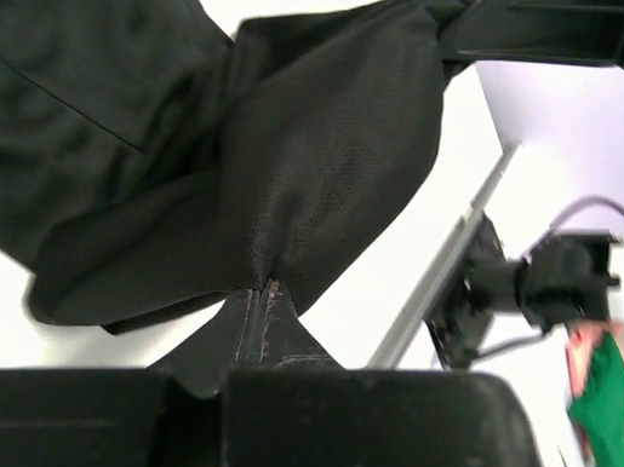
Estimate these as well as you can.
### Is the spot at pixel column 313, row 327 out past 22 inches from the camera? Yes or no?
no

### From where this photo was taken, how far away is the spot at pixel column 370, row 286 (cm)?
43.6 centimetres

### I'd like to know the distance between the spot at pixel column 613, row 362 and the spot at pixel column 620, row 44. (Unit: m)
0.884 metres

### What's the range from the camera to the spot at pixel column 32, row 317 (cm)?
22.5 centimetres

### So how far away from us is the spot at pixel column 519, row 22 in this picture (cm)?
22.6 centimetres

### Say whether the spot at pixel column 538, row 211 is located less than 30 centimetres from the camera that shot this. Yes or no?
no

